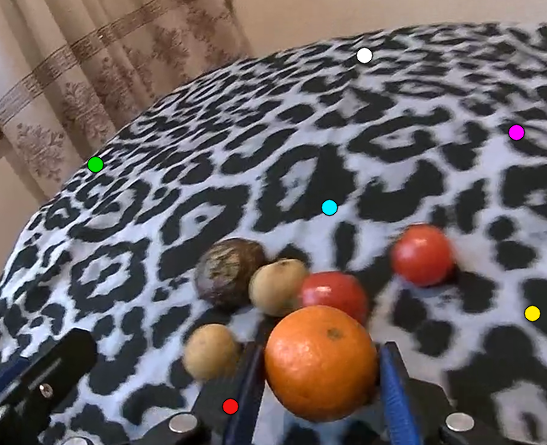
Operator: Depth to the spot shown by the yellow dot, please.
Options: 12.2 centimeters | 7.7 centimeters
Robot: 12.2 centimeters
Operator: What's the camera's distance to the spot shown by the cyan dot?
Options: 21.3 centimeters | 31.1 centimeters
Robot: 21.3 centimeters
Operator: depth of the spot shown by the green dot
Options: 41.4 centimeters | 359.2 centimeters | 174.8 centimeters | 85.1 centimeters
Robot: 41.4 centimeters
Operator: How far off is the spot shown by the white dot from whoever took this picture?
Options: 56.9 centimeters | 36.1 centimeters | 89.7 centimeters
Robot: 36.1 centimeters
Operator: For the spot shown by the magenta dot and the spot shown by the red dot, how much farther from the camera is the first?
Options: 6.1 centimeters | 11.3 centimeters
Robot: 11.3 centimeters
